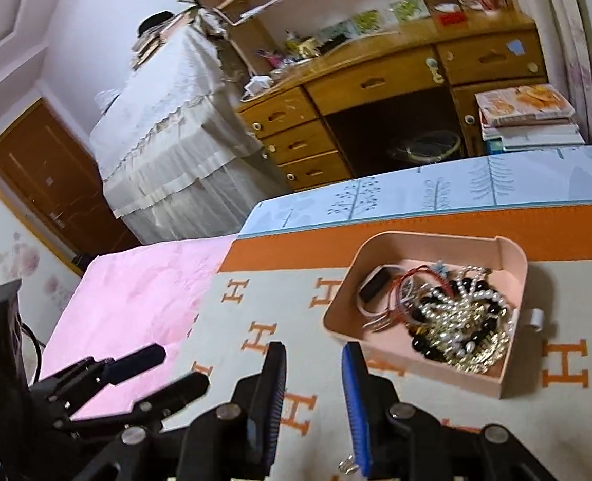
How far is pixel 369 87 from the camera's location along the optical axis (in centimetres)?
97.5

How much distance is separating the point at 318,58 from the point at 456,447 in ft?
4.678

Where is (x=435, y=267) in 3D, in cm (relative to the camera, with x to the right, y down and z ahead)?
(14.3, 2.6, 30.0)

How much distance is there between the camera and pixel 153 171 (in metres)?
1.657

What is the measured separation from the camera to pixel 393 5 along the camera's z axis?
1096 millimetres

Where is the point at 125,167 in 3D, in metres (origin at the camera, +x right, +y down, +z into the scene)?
(-1.139, -0.508, 1.842)

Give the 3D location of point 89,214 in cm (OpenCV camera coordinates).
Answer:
(-222.0, -32.7, 284.4)

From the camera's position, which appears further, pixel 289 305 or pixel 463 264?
pixel 289 305

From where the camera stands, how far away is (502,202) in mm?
323

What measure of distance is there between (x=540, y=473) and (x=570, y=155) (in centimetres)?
45.0

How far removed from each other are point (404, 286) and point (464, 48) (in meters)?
0.861

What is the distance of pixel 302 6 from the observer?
4.082ft

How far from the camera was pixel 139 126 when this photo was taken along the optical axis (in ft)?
5.277

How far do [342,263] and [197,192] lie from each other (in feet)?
4.593

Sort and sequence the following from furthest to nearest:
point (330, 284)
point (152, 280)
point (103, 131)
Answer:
point (103, 131), point (152, 280), point (330, 284)

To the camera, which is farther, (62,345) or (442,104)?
(62,345)

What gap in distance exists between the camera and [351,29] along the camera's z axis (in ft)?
4.147

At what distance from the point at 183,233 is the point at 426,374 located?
191.5 cm

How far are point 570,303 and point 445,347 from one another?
0.436ft

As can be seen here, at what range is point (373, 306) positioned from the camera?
0.326 m

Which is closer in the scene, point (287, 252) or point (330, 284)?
point (330, 284)

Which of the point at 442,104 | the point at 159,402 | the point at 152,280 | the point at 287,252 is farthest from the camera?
the point at 442,104

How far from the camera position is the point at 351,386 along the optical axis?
0.292 feet
